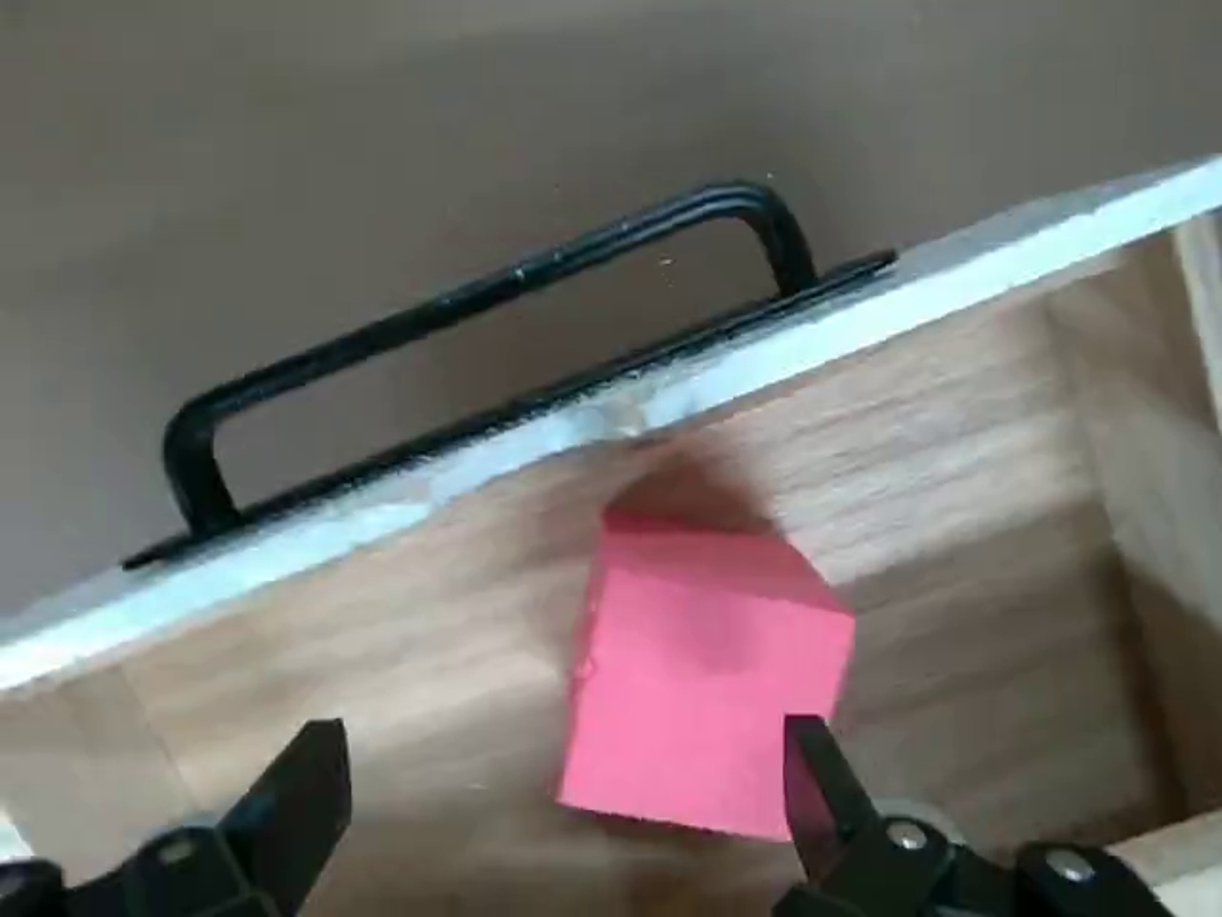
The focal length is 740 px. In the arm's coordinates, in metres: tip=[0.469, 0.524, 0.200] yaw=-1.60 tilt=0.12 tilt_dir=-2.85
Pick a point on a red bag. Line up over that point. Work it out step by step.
Red bag: pixel (697, 661)
Going straight down, the gripper lands at: (574, 679)
Error right in the image ≈ 0.028 m
Error up in the image ≈ 0.004 m
Image right, in the arm's axes = (cos(yaw), sin(yaw)) = (cos(-1.60), sin(-1.60)) = (-0.029, -1.000)
Image up, in the arm's axes = (-sin(yaw), cos(yaw)) = (1.000, -0.029)
Move = error right * image right + error up * image up = 0.028 * (-0.029, -1.000) + 0.004 * (1.000, -0.029) = (0.003, -0.028) m
Goal = tip + move = (0.469, 0.524) + (0.003, -0.028) = (0.472, 0.496) m
Distance to move = sqrt(0.003^2 + (-0.028)^2) = 0.028 m
Lined up to begin with (within 0.02 m)? 0.028 >= 0.02, so no
